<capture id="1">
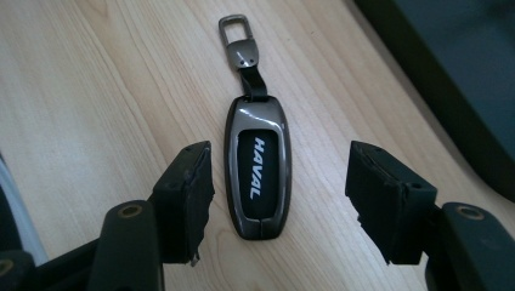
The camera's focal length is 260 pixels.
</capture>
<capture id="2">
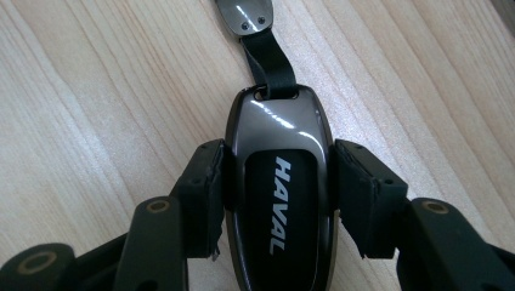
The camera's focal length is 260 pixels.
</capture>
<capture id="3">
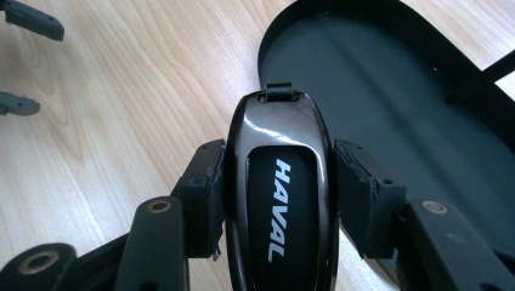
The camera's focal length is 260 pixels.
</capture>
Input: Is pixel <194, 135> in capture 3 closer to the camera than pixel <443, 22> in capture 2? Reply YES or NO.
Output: NO
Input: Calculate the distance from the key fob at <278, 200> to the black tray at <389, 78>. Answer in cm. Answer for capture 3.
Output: about 21.2 centimeters
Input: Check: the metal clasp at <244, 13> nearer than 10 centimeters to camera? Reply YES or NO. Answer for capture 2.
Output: YES
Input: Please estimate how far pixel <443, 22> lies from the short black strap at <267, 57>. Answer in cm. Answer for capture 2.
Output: about 8.1 centimeters
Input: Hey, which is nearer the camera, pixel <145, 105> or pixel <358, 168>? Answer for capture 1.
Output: pixel <358, 168>
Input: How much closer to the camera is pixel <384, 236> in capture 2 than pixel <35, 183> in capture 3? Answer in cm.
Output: 16.9 centimeters
